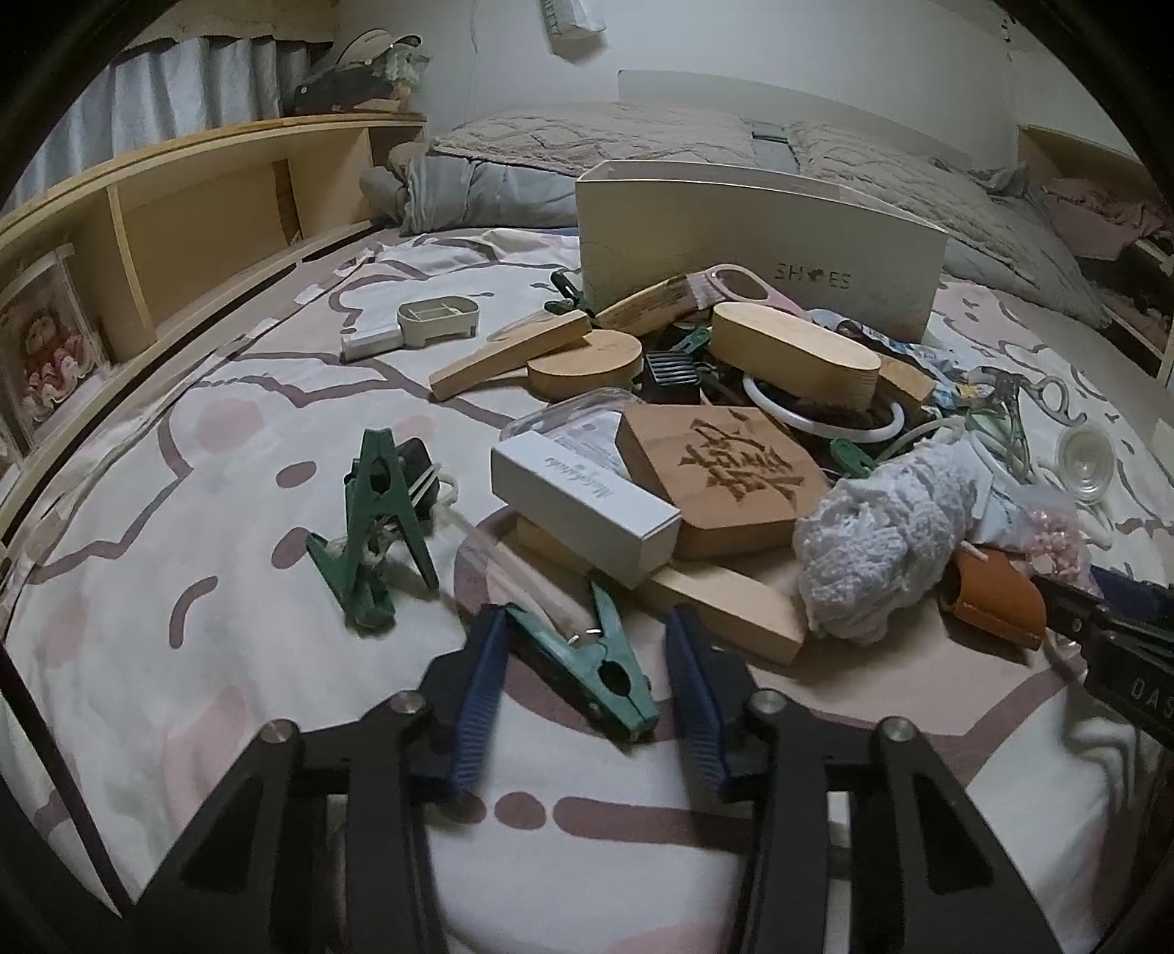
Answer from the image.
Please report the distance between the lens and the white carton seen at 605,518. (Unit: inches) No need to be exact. about 5 in
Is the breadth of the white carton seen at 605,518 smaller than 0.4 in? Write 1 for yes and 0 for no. 0
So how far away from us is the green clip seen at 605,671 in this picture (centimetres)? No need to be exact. about 11 cm
